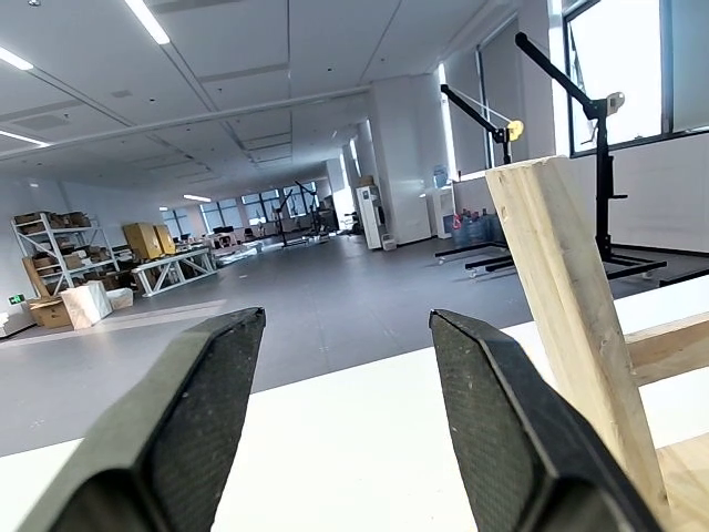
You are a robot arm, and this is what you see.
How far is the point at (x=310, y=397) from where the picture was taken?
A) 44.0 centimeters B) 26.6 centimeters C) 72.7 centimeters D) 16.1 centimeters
A) 44.0 centimeters
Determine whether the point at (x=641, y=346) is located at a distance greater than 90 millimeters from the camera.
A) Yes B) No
A) Yes
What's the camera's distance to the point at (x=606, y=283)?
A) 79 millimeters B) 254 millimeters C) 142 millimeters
C) 142 millimeters
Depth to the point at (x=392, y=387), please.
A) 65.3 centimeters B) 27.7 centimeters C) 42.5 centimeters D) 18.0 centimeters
C) 42.5 centimeters
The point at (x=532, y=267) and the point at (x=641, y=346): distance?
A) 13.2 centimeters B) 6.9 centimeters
B) 6.9 centimeters
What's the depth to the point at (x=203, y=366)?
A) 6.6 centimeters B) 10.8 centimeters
A) 6.6 centimeters
